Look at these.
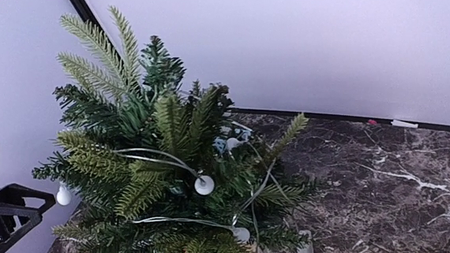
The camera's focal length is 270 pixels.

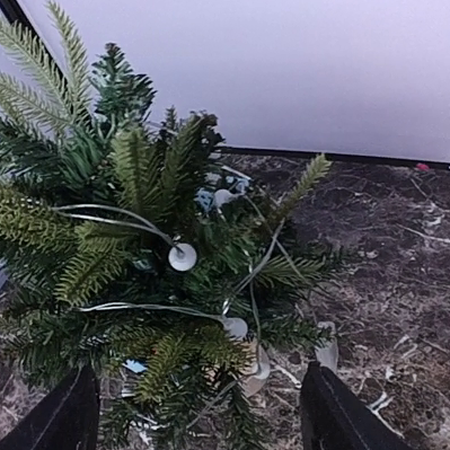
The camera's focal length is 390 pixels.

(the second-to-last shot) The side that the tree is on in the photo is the left.
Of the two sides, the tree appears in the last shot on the left.
